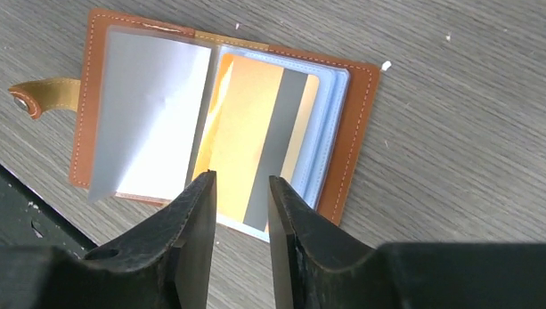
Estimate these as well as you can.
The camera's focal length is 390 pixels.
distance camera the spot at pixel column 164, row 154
0.207m
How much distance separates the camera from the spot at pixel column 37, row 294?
0.031m
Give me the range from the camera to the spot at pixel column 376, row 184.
0.198m
